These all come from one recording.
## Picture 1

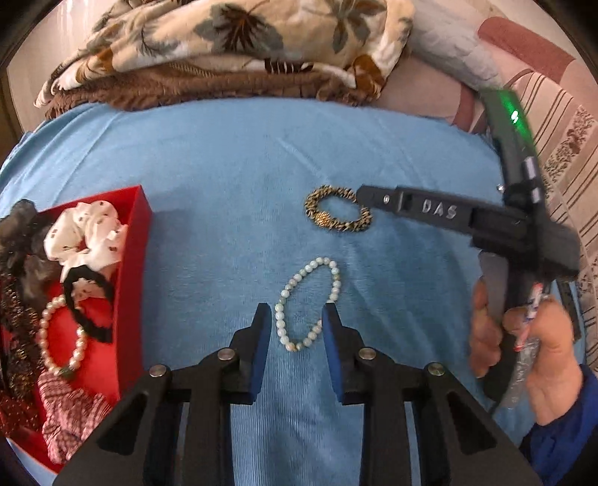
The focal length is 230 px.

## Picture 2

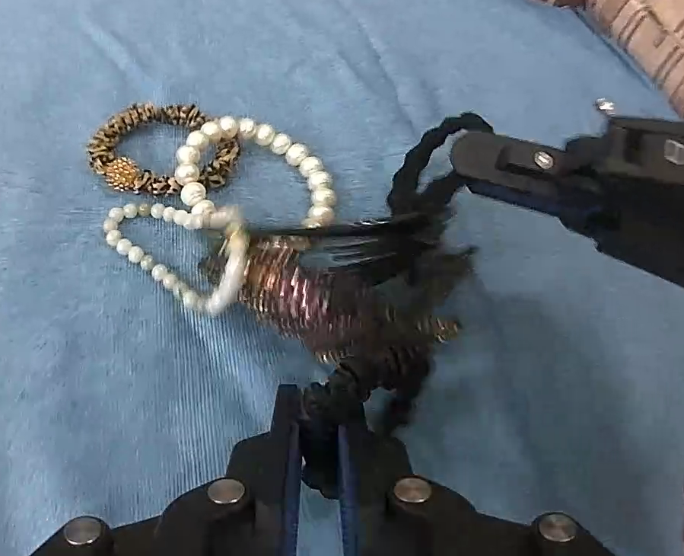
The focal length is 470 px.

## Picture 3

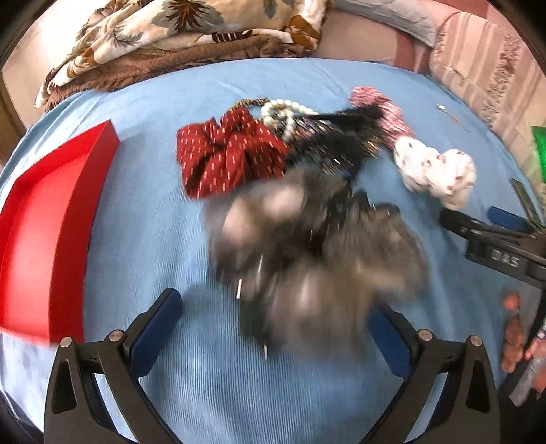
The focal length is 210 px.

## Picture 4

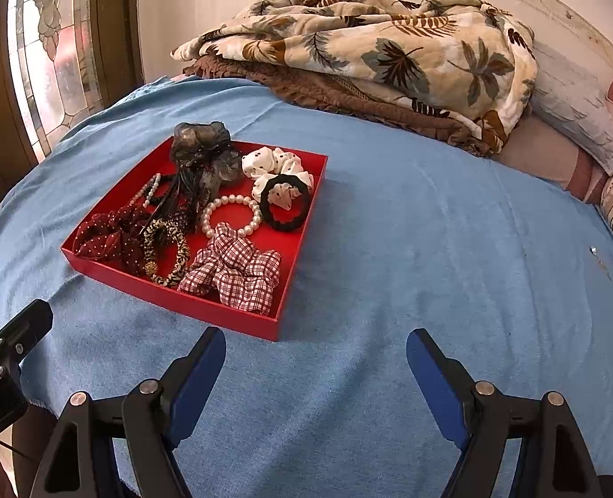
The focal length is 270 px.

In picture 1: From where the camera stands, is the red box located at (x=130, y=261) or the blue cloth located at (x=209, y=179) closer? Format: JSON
{"value": "red box"}
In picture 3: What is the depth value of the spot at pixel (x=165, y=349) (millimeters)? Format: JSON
{"value_mm": 96}
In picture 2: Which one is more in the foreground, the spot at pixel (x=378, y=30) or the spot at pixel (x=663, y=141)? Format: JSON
{"value": "spot at pixel (x=663, y=141)"}
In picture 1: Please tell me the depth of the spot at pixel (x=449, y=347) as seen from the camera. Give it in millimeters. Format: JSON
{"value_mm": 150}
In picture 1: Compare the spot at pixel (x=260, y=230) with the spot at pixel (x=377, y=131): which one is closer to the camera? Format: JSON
{"value": "spot at pixel (x=260, y=230)"}
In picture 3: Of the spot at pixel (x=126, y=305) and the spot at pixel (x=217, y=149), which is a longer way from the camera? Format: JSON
{"value": "spot at pixel (x=217, y=149)"}
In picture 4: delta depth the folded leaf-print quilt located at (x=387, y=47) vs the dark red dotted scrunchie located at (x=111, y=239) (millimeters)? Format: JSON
{"value_mm": 216}
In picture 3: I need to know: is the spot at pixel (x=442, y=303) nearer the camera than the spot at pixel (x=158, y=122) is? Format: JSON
{"value": true}
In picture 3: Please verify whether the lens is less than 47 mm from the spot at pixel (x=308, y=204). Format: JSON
{"value": false}
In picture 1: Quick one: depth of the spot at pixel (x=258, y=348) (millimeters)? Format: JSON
{"value_mm": 83}
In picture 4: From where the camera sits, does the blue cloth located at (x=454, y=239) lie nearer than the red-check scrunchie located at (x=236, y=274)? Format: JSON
{"value": false}
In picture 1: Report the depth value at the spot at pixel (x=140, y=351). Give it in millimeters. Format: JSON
{"value_mm": 119}
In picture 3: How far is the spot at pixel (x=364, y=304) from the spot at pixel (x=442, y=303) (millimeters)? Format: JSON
{"value_mm": 107}
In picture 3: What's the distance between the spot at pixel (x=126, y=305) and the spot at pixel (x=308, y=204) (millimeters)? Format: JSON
{"value_mm": 130}
